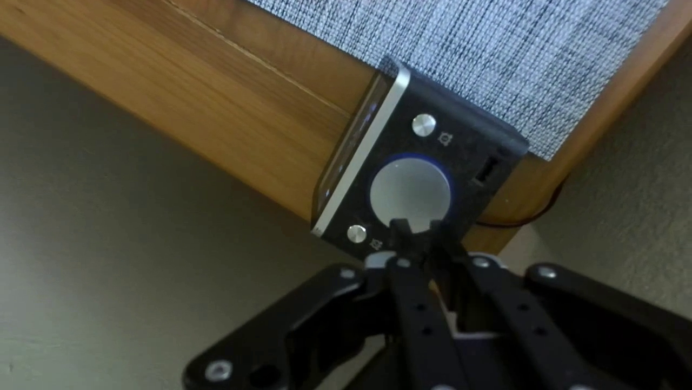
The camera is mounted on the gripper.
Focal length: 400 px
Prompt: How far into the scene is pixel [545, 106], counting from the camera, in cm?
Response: 22.5 cm.

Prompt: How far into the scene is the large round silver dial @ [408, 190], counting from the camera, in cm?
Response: 18.5 cm.

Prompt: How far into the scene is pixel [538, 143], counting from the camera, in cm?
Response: 23.2 cm.

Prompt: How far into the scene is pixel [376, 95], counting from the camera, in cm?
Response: 19.6 cm.

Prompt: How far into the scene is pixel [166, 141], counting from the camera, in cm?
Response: 29.6 cm.

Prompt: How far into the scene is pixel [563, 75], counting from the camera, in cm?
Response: 21.9 cm.

